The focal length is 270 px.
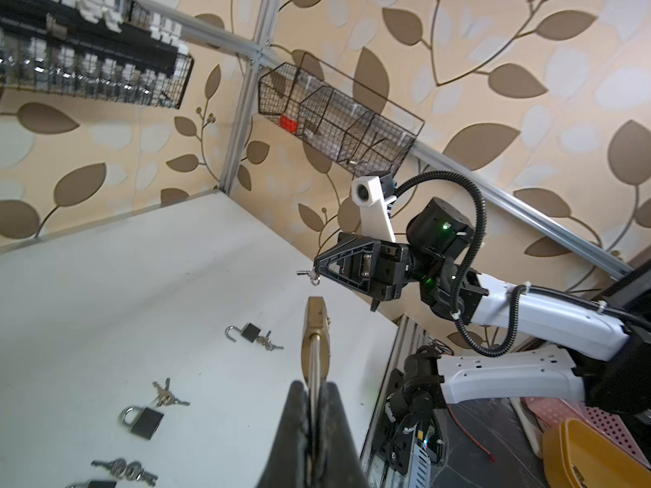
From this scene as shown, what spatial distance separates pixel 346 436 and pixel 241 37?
0.856 metres

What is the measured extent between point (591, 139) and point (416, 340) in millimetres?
572

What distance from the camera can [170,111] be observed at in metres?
0.640

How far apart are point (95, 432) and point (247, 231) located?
0.541 meters

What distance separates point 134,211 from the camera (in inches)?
27.40

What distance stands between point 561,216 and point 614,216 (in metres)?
0.086

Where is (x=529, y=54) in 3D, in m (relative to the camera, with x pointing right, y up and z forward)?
(0.405, 0.355, 0.558)

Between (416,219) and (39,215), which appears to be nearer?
(416,219)

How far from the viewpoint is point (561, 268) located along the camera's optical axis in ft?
2.138

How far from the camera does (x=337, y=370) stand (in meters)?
0.591

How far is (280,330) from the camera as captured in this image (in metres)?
0.604

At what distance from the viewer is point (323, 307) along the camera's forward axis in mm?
129

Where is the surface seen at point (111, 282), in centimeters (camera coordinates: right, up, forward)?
(-41.6, -7.0, 51.1)

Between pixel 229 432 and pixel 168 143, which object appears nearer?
pixel 229 432

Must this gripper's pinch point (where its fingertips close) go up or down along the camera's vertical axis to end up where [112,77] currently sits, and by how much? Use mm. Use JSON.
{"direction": "up", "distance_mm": 263}

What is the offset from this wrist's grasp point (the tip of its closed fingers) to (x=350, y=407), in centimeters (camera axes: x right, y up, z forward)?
(5.2, -25.2, 44.8)

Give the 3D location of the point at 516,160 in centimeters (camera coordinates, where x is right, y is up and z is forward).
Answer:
(42.3, 17.4, 61.9)

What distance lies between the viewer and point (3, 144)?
0.417 m

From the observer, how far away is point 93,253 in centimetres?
54.0

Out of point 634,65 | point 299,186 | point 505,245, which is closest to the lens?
point 634,65

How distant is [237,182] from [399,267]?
0.791 meters

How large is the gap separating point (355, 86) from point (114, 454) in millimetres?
805

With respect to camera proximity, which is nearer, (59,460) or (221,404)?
(59,460)

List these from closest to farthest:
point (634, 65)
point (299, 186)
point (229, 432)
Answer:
point (229, 432)
point (634, 65)
point (299, 186)

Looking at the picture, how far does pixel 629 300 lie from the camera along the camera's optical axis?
57.1 cm

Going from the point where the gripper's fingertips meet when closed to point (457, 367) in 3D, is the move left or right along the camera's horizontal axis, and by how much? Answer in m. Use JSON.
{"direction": "right", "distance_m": 0.235}

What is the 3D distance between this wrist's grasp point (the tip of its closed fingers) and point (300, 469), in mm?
33
